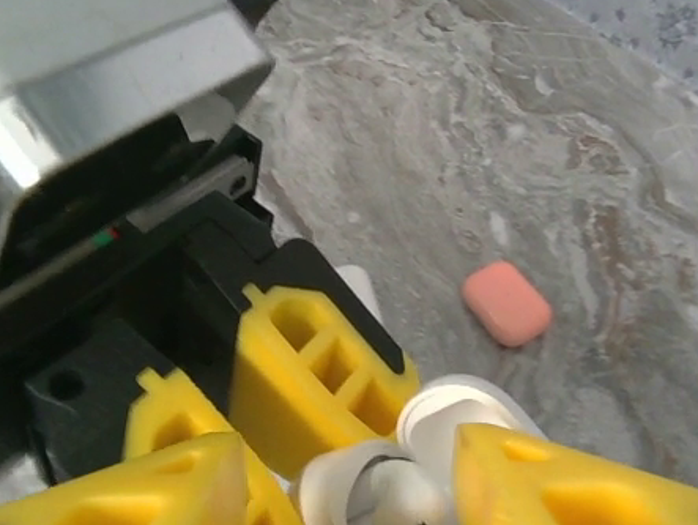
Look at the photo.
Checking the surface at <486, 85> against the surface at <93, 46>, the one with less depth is the surface at <93, 46>.
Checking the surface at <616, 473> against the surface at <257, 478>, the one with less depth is the surface at <616, 473>.
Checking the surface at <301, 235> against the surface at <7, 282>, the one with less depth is the surface at <7, 282>.
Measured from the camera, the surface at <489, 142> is 0.530 metres away.
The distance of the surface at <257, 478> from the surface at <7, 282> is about 0.053 metres.
